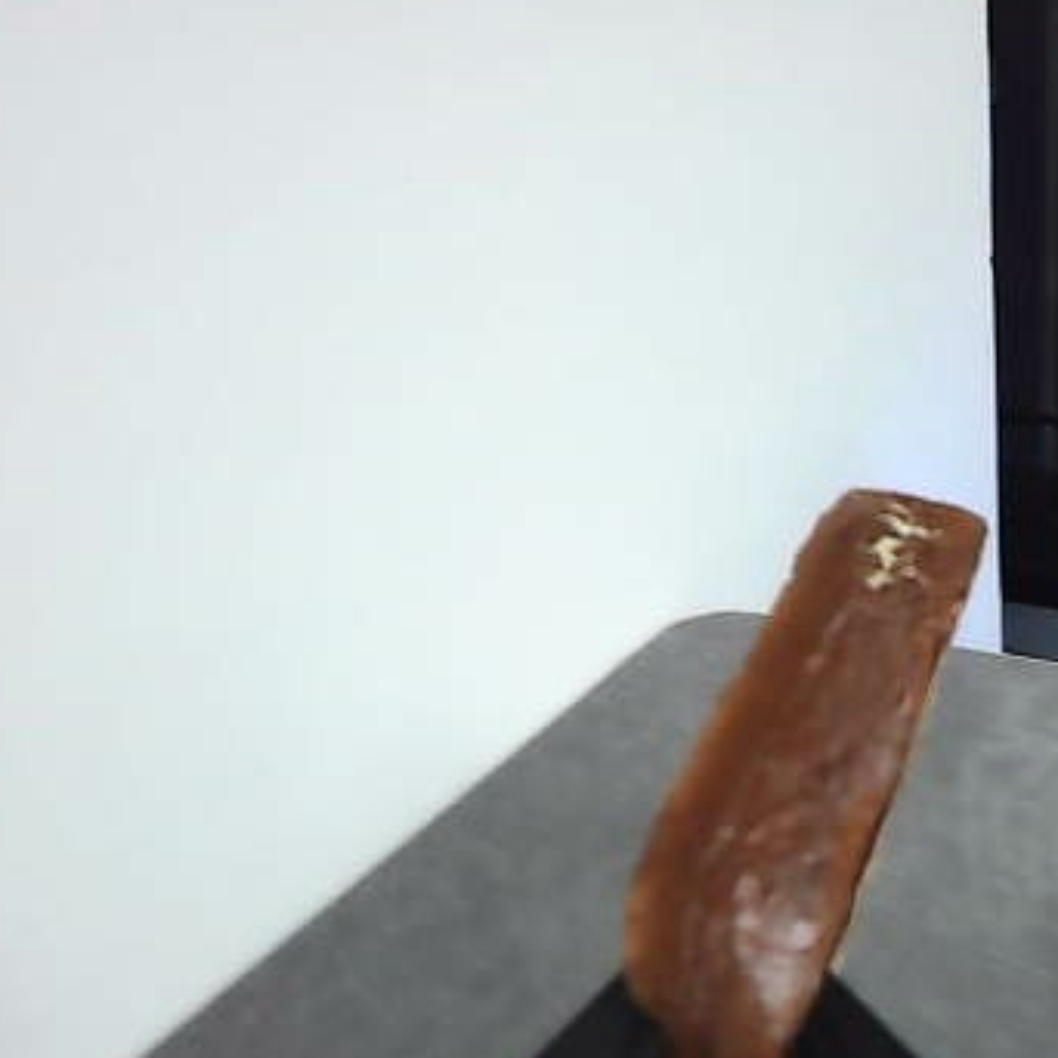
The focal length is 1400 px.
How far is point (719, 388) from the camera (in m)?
1.057
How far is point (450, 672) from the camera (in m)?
0.863
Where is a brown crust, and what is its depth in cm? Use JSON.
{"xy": [744, 889], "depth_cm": 10.7}
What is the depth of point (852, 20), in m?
1.116
